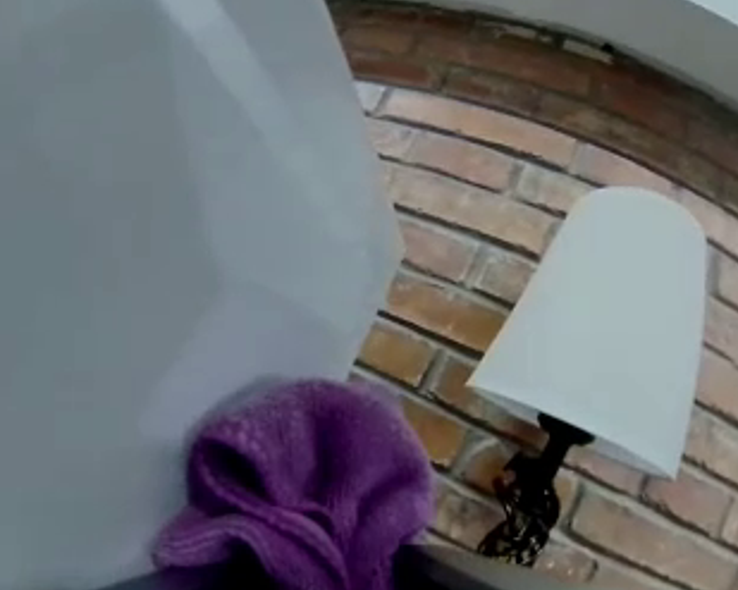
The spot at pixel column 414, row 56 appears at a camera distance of 478mm.
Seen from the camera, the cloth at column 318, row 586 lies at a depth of 68mm.
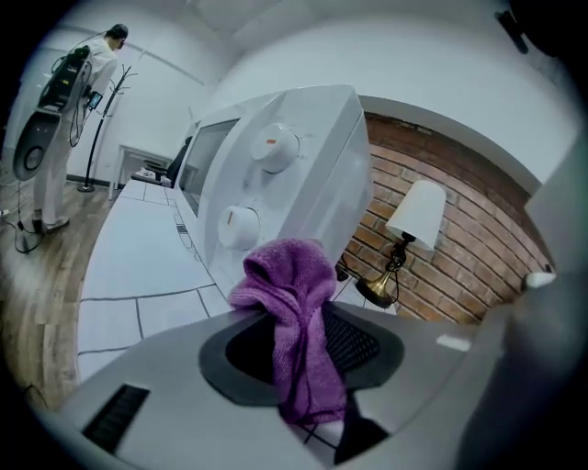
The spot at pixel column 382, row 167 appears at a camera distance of 482mm.
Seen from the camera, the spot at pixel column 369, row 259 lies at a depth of 491mm.
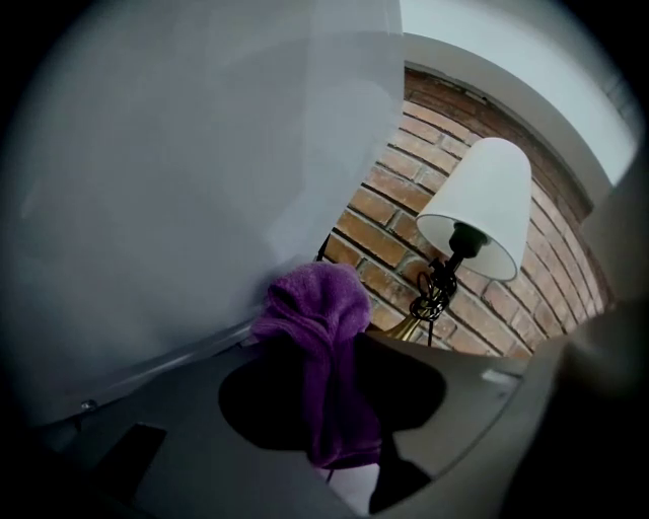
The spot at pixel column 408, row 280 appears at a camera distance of 284mm.
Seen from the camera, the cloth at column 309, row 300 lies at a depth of 91mm.
